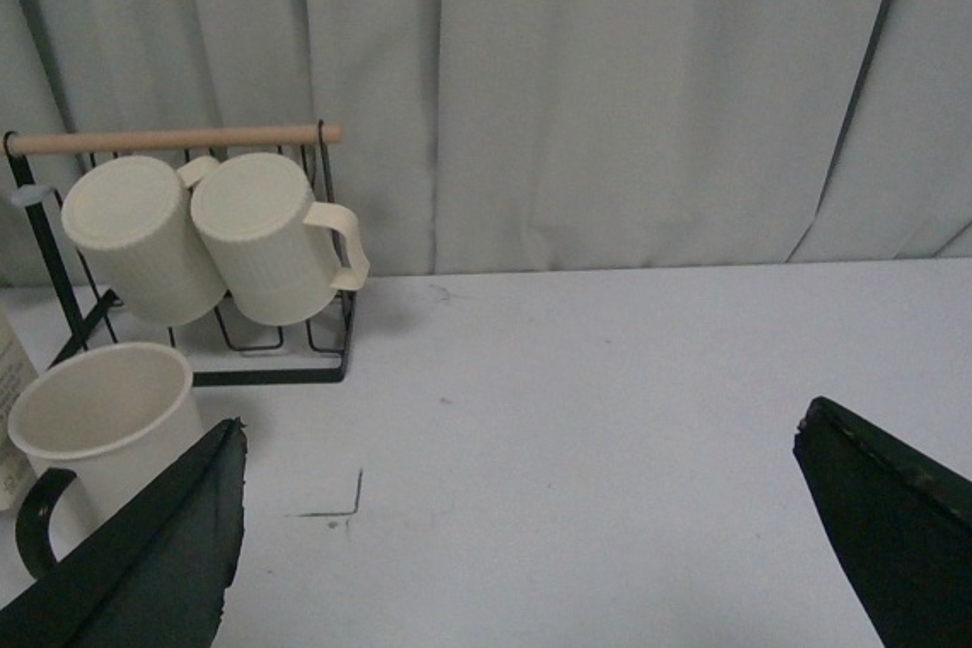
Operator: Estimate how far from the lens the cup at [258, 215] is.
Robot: 0.416 m
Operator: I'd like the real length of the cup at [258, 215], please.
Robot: 0.117 m
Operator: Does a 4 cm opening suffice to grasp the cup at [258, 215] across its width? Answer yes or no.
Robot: no
